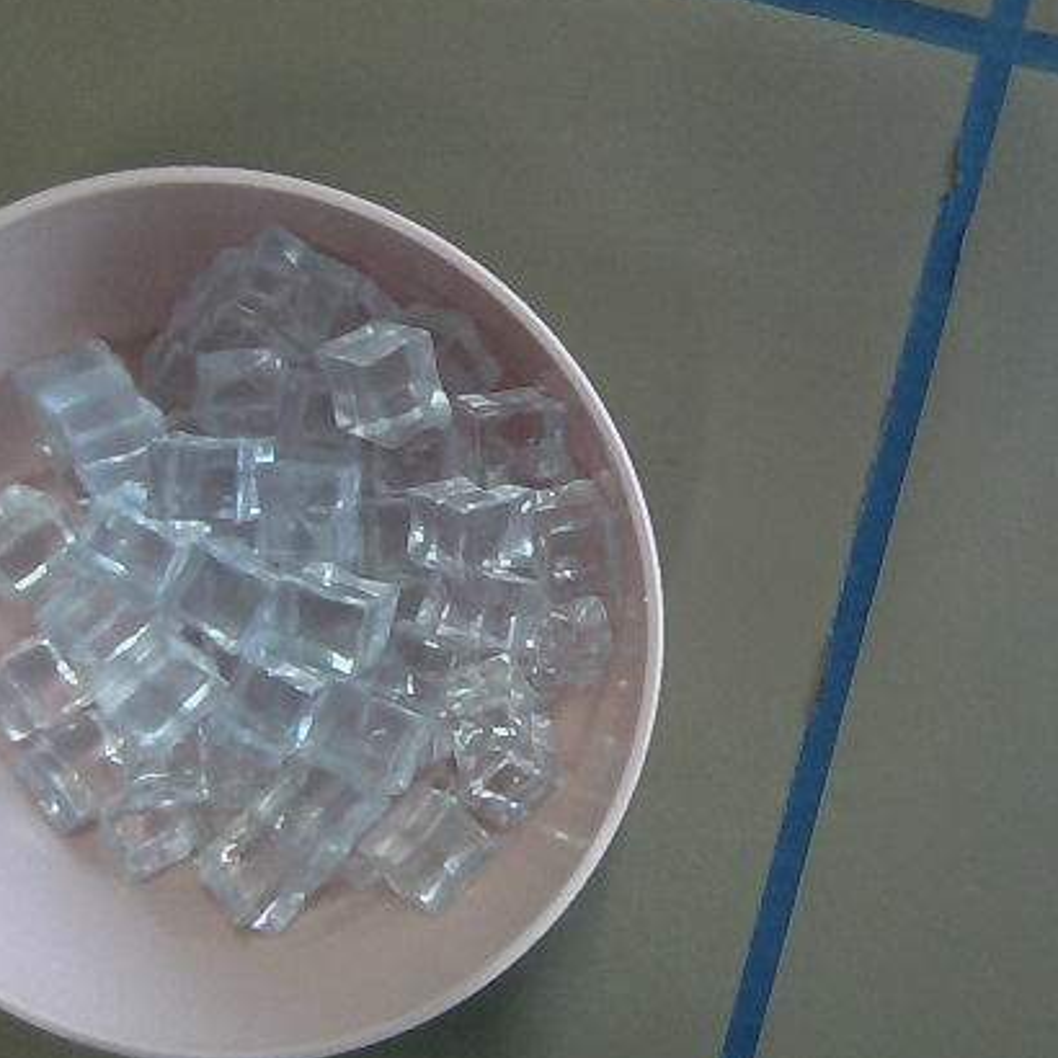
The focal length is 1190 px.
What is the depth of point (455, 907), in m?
0.307
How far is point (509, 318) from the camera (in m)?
0.264
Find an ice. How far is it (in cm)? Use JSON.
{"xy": [378, 365], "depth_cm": 27.8}
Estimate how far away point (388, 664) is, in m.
0.302
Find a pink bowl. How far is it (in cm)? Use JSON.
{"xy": [24, 912], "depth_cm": 29.5}
